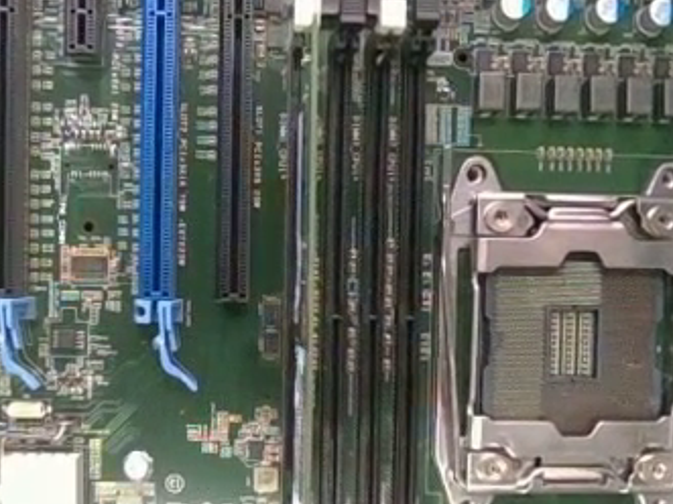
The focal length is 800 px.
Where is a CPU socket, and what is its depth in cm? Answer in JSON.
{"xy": [574, 354], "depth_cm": 22.7}
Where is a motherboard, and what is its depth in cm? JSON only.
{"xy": [389, 187], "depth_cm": 22.4}
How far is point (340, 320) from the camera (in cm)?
22.4
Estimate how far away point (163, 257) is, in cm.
21.7
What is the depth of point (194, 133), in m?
0.22
